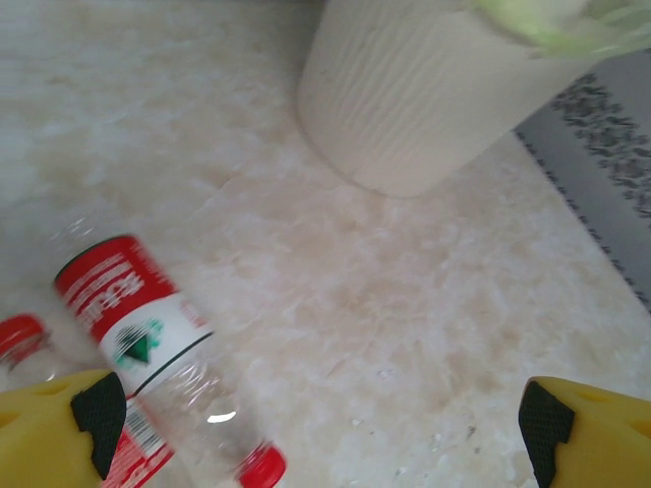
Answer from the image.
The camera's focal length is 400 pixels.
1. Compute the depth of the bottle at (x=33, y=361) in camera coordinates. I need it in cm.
26.7 centimetres
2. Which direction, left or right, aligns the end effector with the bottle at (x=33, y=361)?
left
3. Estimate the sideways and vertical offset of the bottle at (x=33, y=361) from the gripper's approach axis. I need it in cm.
left: 19.4 centimetres, then down: 11.4 centimetres
